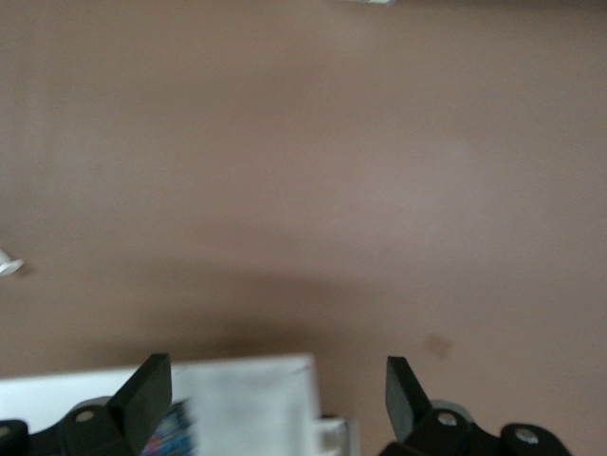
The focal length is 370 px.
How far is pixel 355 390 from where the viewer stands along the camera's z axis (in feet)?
1.505

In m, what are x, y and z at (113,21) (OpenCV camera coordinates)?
(-0.266, -0.287, 0.502)

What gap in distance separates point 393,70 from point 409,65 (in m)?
0.021

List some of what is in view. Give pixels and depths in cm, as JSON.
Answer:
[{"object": "button", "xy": [176, 427], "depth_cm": 25.4}, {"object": "white drawer", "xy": [248, 400], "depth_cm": 25.5}]

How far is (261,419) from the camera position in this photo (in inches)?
10.02

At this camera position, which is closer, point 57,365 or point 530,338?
point 530,338

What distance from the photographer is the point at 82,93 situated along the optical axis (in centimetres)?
50.5

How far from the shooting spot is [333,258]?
0.463 meters

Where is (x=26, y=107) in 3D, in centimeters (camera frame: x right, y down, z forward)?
(-39.7, -17.2, 51.5)

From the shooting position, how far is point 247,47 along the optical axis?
47.9 cm

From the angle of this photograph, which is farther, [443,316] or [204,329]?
[204,329]

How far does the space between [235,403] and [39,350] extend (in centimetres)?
41.4

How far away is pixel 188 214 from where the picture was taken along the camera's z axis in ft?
1.593

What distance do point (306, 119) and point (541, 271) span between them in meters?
0.340

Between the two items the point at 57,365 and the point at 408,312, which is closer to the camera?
the point at 408,312

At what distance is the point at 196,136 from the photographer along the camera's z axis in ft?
1.592

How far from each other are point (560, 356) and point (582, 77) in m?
0.331

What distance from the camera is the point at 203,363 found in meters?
0.481
